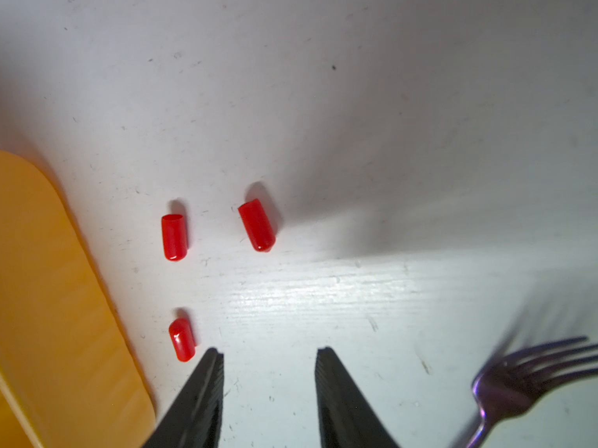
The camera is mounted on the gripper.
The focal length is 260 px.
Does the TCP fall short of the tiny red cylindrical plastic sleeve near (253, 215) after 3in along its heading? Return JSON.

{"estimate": false}

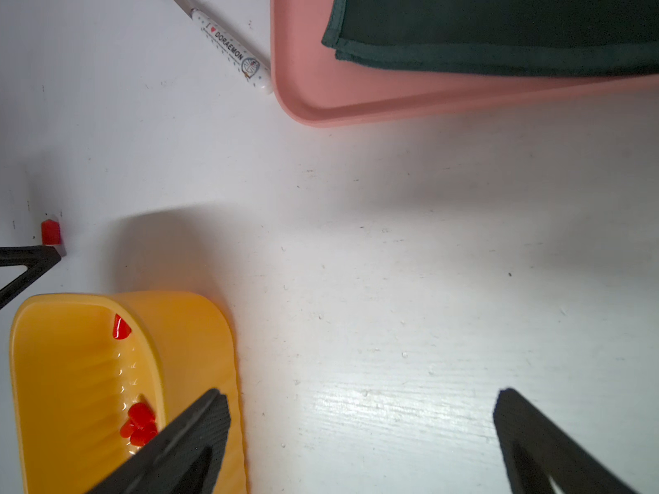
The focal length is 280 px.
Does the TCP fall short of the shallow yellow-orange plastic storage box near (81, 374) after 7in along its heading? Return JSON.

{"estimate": false}

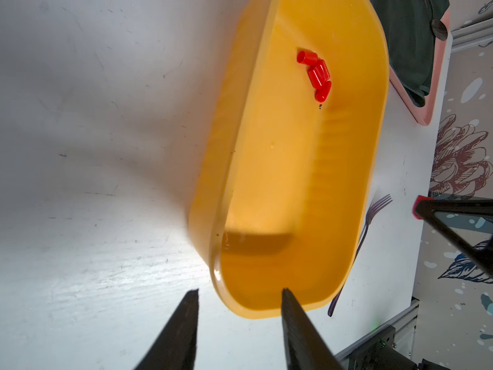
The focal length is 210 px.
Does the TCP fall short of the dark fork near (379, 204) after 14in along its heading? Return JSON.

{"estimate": false}

